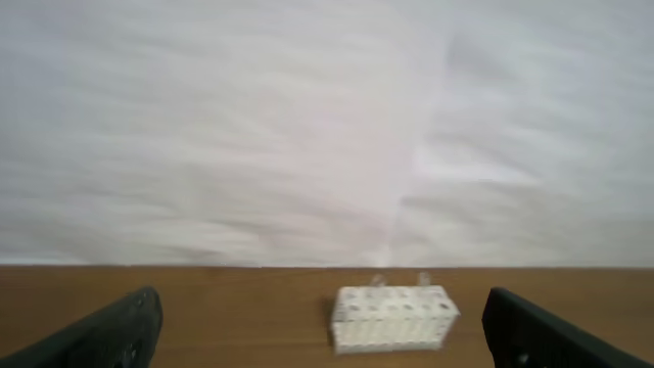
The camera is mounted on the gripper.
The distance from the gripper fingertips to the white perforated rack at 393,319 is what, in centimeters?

44.5cm

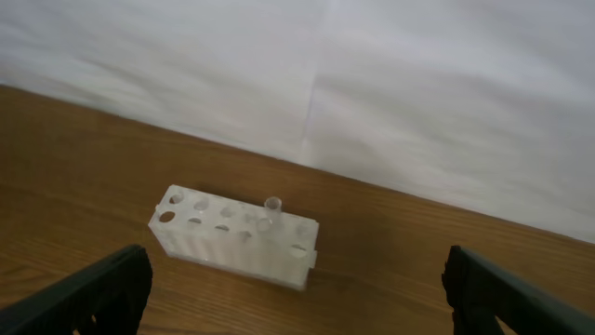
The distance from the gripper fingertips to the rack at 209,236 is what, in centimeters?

24.9cm

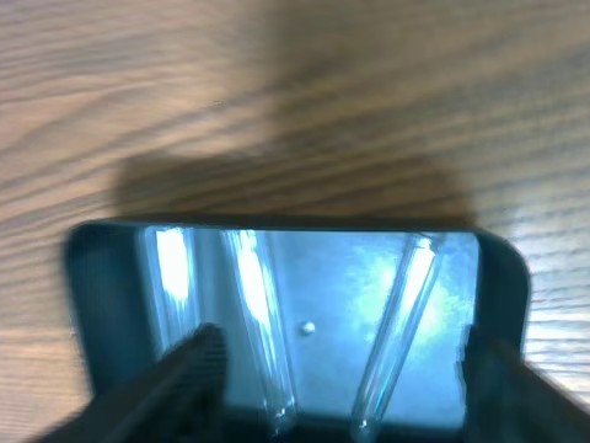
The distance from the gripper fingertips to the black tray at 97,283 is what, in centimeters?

13.7cm

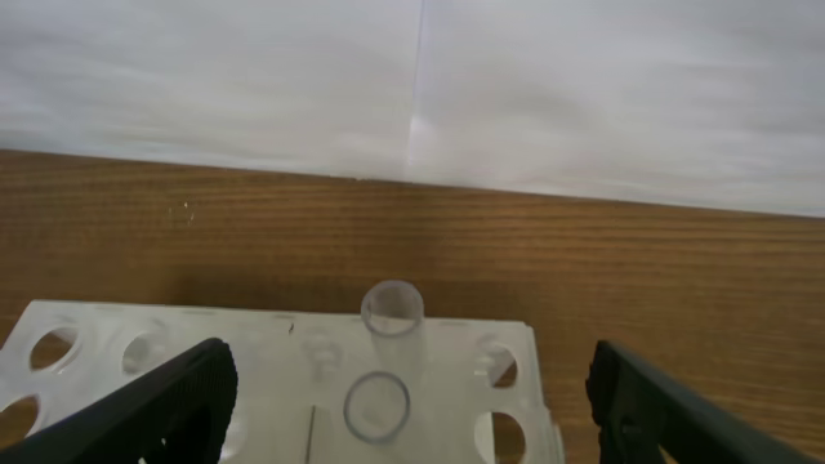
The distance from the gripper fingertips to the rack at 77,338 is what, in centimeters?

12.5cm

